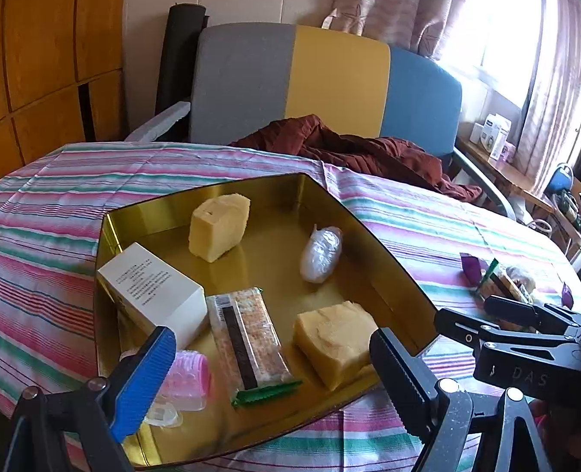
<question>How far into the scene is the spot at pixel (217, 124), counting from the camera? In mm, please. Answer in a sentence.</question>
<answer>Looking through the camera, the spot at pixel (217, 124) is about 955 mm away.</answer>
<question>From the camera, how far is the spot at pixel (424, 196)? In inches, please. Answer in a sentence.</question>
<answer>The estimated depth of the spot at pixel (424, 196) from the camera is 20.1 in.</answer>
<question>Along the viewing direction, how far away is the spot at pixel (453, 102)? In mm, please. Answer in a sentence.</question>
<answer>The spot at pixel (453, 102) lies at roughly 876 mm from the camera.</answer>
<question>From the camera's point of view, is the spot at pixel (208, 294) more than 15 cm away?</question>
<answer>Yes</answer>
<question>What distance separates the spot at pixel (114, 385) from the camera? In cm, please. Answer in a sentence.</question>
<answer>Measured from the camera, the spot at pixel (114, 385) is 6.1 cm away.</answer>
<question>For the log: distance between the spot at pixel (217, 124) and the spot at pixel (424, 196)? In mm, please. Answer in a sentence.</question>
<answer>The spot at pixel (424, 196) lies at a distance from the spot at pixel (217, 124) of about 806 mm.</answer>
